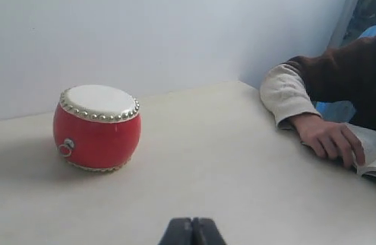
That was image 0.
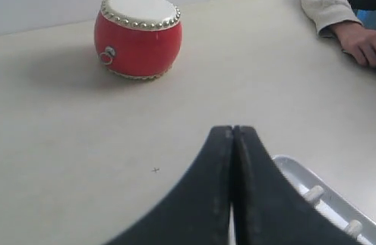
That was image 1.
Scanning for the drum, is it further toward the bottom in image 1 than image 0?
No.
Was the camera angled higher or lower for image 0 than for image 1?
Higher.
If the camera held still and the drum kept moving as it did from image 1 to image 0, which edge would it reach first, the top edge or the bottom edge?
The bottom edge.
